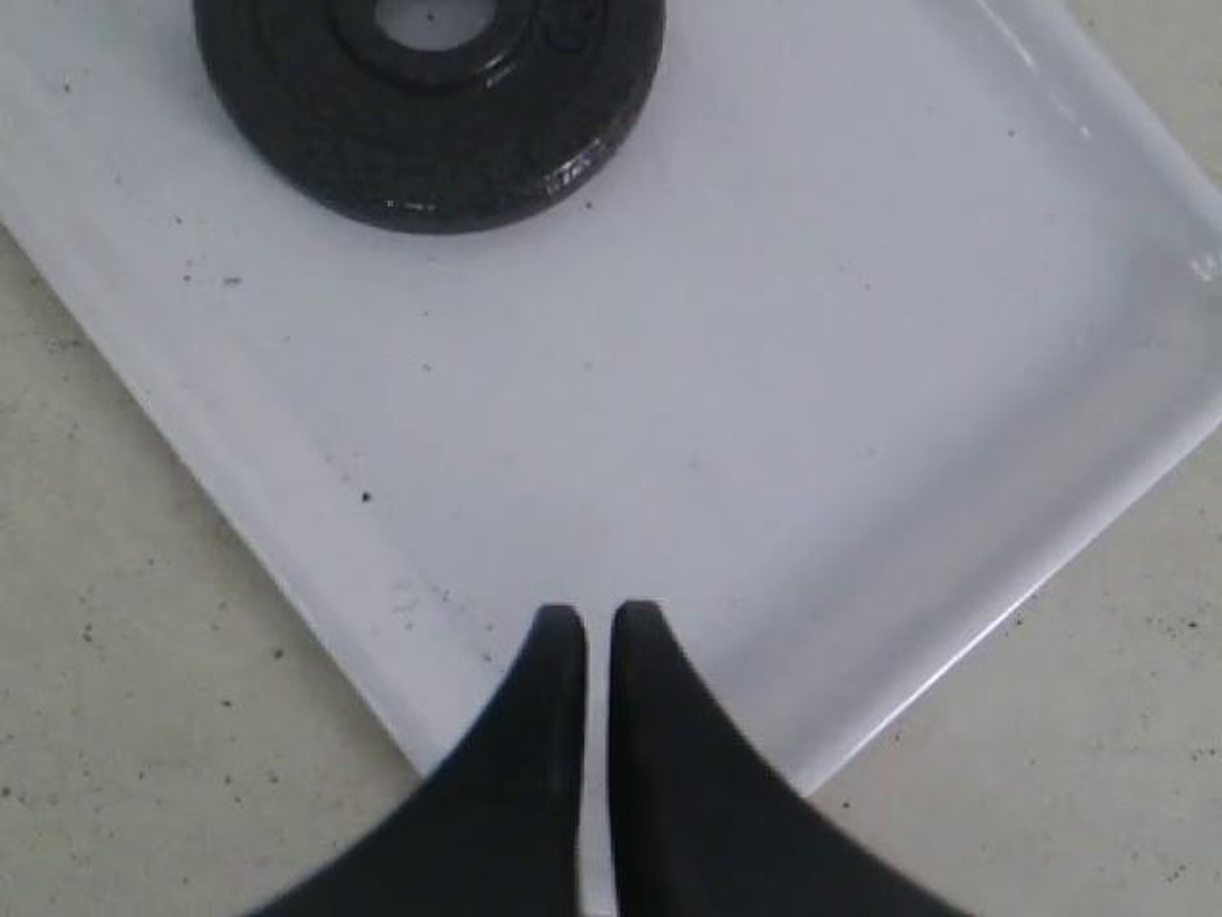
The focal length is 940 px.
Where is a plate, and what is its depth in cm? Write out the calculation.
Location: (430, 106)
Edge pixels: (230, 116), (638, 116)
Apparent size = 638 − 230 = 408 px
Real size ≈ 8.0 cm
Distance = focal length × real size ÷ apparent size = 940 × 8.0 ÷ 408 = 18.4 cm
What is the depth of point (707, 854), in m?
0.066
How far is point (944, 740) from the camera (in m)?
0.187
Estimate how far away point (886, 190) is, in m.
0.203
